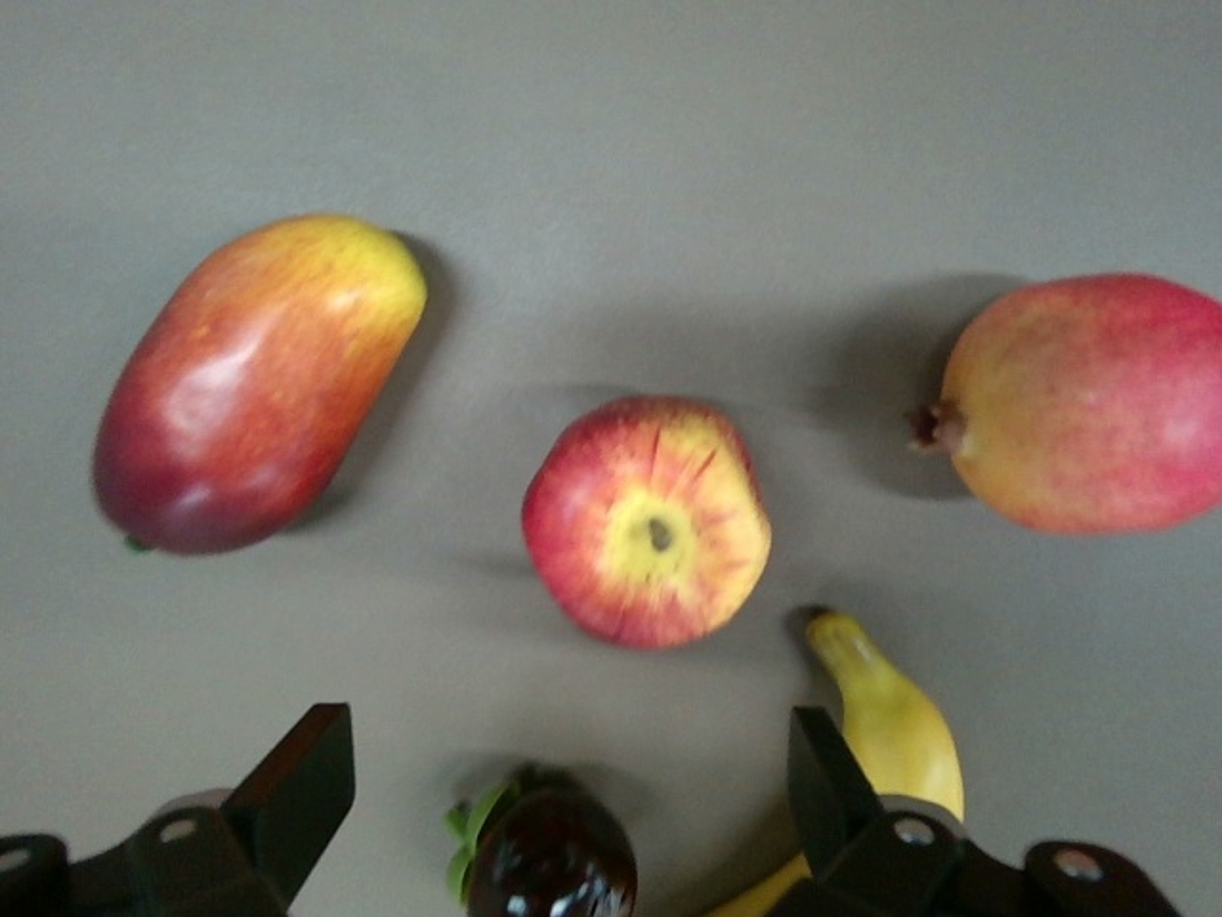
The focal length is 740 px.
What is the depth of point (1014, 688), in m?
0.267
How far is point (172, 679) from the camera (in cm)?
27.5
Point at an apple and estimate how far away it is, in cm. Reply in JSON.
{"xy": [650, 518], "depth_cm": 19.5}
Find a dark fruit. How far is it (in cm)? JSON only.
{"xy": [547, 853], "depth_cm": 23.4}
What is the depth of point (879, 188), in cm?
23.6
